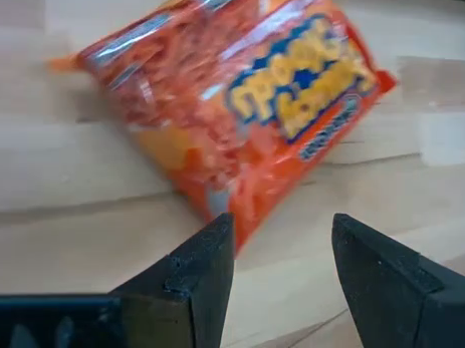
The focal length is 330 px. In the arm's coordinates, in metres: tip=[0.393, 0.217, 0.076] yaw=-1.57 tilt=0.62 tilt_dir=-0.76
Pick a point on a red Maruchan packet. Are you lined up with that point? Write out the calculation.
Red Maruchan packet: pixel (242, 78)
Going straight down, the gripper lands at: (210, 215)
Error right in the picture ≈ 0.002 m
Error up in the picture ≈ 0.065 m
Picture right, in the arm's axes = (cos(yaw), sin(yaw)) = (cos(-1.57), sin(-1.57)) = (0.001, -1.000)
Picture up, in the arm's axes = (-sin(yaw), cos(yaw)) = (1.000, 0.001)
Move = error right × picture right + error up × picture up = 0.002 × (0.001, -1.000) + 0.065 × (1.000, 0.001) = (0.065, -0.002) m
Goal = tip + move = (0.393, 0.217) + (0.065, -0.002) = (0.458, 0.215) m
Distance to move = √(0.065² + (-0.002)²) = 0.065 m
Lined up (within 0.02 m)? 0.065 ≥ 0.02, so no
